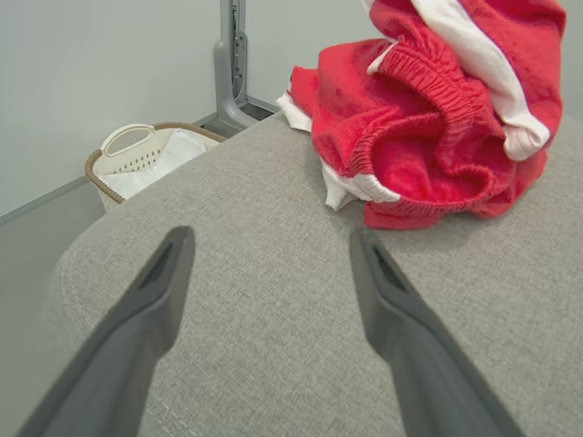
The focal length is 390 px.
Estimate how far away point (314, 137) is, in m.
0.265
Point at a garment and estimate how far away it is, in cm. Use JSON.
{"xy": [426, 105], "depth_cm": 22.3}
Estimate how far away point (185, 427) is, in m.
0.180
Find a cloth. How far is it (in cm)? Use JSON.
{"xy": [183, 146], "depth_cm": 76.7}
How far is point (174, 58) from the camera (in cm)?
77.4
